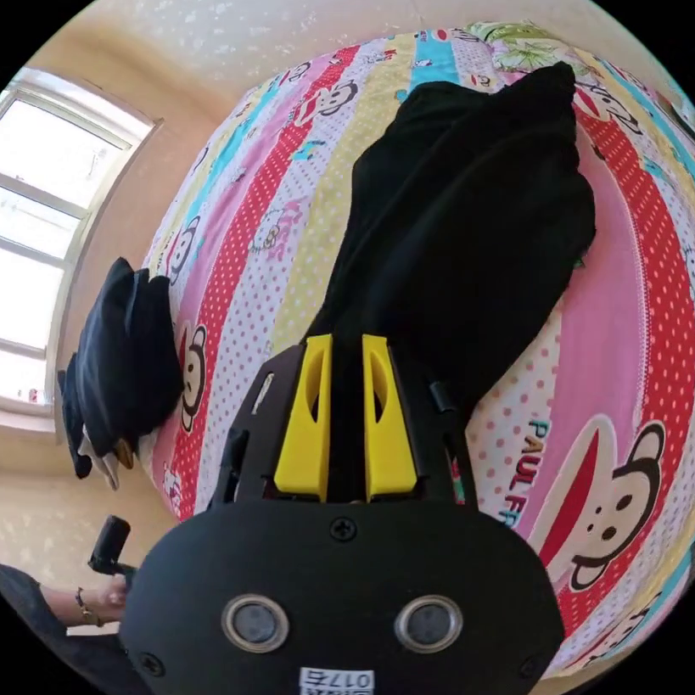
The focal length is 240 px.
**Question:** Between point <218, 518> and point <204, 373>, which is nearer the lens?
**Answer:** Point <218, 518>.

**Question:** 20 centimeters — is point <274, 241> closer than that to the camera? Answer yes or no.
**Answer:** No.

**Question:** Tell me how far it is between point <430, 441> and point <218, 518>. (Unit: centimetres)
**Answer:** approx 6.4 centimeters

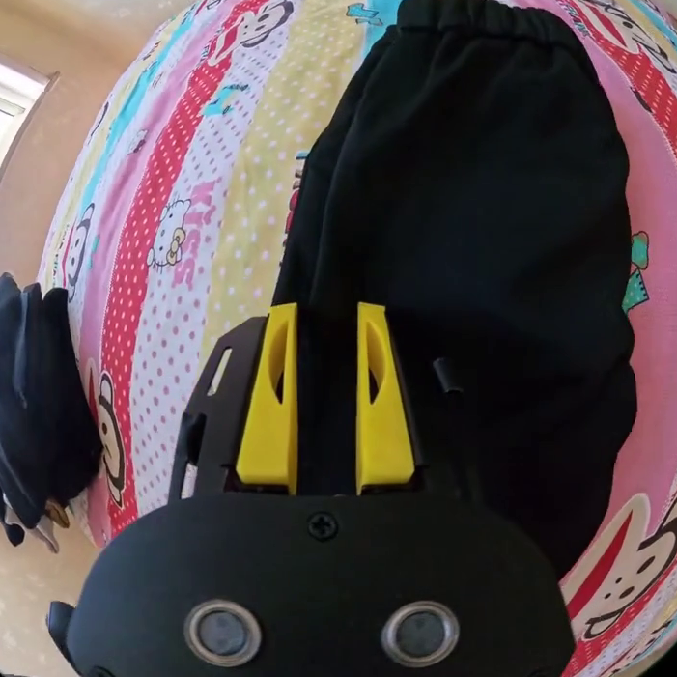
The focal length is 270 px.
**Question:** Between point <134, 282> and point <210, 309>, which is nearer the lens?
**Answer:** Point <210, 309>.

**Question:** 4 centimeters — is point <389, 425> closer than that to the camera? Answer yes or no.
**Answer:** No.

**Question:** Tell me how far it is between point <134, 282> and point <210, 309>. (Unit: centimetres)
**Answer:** approx 13.1 centimeters

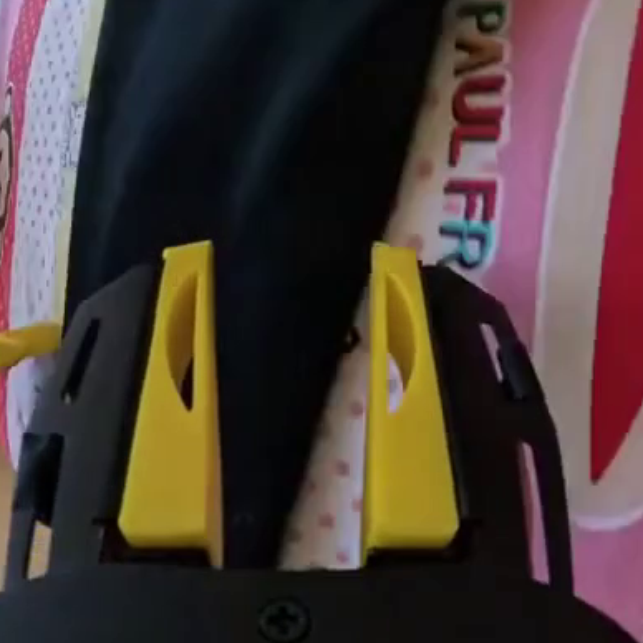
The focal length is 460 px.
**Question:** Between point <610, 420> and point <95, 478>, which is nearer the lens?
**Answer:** Point <95, 478>.

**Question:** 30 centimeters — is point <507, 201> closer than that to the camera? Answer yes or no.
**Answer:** Yes.

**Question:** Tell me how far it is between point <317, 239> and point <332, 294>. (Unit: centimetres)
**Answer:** approx 2.0 centimeters

